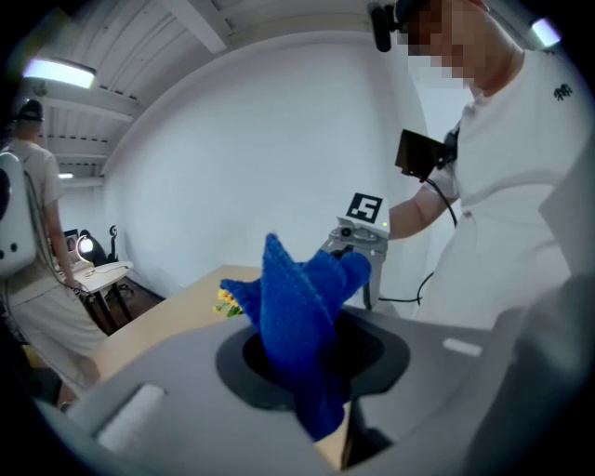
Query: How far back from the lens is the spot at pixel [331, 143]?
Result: 702 mm
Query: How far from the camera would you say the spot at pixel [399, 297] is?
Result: 838 mm
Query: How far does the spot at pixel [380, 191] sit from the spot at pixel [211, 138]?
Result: 1162 mm
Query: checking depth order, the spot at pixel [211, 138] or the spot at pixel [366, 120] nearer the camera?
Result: the spot at pixel [366, 120]
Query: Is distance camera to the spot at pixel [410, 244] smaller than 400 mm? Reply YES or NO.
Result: NO
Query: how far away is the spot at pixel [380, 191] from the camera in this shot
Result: 734 mm
